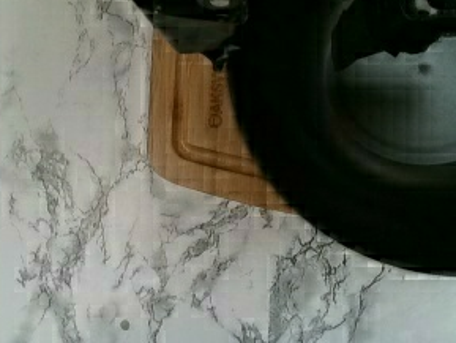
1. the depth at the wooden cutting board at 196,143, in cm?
27.3
